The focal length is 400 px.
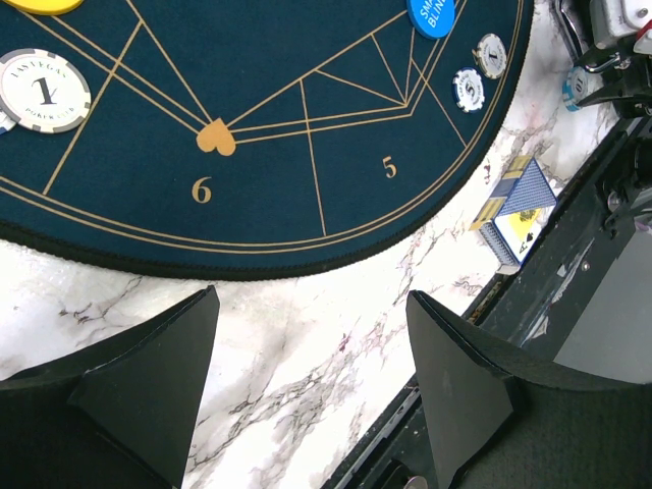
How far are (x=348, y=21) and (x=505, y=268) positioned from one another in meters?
0.272

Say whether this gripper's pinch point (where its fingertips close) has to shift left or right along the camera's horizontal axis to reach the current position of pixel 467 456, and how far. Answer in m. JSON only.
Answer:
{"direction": "right", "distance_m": 0.037}

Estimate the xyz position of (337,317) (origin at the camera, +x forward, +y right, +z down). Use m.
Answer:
(0.305, 0.006, 0.052)

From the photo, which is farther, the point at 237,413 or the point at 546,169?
the point at 546,169

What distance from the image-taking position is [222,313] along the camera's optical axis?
259 millimetres

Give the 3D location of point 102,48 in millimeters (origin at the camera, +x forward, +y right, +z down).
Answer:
(211, -122, -108)

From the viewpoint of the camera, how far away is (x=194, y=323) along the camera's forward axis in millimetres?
123

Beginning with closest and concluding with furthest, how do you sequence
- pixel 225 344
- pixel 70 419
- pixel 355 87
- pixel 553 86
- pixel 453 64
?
pixel 70 419, pixel 225 344, pixel 355 87, pixel 453 64, pixel 553 86

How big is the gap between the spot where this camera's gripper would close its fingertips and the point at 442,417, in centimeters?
6.2

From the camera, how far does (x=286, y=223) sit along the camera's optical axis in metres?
0.274

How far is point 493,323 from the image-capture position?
1.334ft

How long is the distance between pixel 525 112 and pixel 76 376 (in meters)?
0.456

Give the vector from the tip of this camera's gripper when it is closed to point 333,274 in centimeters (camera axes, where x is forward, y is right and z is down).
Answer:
(15.2, 1.0, 0.0)

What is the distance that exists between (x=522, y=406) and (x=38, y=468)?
76 mm

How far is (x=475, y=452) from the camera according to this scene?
82 mm

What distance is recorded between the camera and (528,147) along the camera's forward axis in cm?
42.0

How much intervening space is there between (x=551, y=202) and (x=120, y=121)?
395mm

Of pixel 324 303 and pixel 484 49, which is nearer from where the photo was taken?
pixel 324 303

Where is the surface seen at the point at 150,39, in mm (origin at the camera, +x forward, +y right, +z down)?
(223, -101, -119)

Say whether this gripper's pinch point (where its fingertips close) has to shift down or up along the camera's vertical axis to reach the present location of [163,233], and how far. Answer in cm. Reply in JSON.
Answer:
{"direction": "up", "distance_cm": 2.8}

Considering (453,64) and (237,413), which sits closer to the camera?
(237,413)

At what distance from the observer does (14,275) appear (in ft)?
0.658

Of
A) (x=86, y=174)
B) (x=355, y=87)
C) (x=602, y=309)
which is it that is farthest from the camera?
(x=602, y=309)

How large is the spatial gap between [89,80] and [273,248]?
140 millimetres

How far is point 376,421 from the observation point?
333 millimetres

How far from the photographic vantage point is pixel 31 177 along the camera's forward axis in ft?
0.652

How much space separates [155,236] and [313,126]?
0.425 ft
